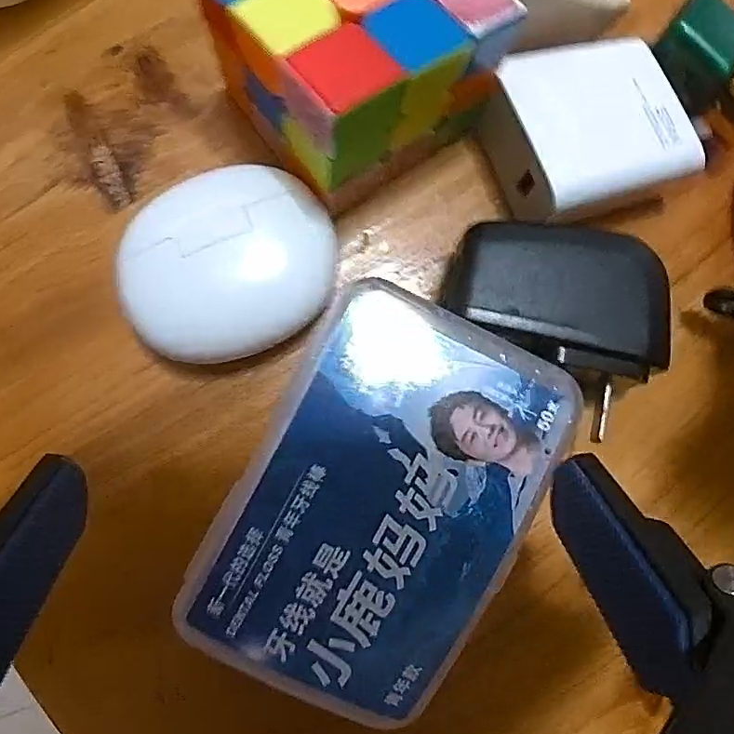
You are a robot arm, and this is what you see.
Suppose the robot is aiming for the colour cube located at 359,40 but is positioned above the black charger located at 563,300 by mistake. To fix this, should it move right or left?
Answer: left
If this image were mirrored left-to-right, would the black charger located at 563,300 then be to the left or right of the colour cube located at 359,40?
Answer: left
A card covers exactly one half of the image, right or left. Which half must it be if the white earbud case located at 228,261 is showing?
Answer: right
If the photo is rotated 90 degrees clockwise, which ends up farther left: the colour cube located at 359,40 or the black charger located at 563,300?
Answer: the black charger
